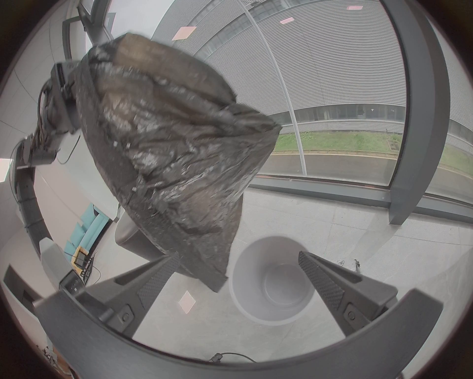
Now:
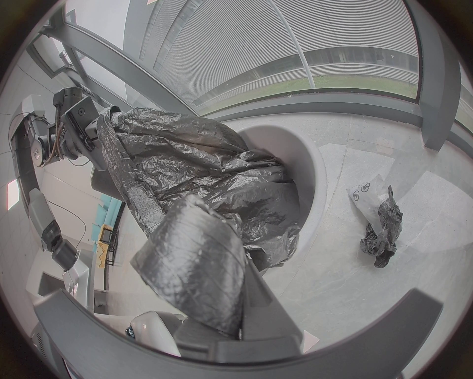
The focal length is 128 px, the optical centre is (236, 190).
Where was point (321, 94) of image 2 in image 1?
[314, 183]
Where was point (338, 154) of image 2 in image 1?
[323, 235]
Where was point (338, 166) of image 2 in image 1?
[322, 245]
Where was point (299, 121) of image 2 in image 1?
[296, 204]
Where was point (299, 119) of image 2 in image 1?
[296, 202]
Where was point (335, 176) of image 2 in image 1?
[320, 252]
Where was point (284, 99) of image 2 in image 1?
[285, 182]
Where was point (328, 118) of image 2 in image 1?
[318, 204]
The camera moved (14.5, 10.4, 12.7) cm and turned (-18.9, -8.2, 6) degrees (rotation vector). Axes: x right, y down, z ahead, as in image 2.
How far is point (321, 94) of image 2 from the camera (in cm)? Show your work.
Same point in image 1: (314, 183)
Lens distortion: too large to triangulate
Depth ≈ 35.7 cm
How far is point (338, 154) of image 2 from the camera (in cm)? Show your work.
Same point in image 1: (323, 235)
Lens distortion: too large to triangulate
Depth ≈ 30.5 cm
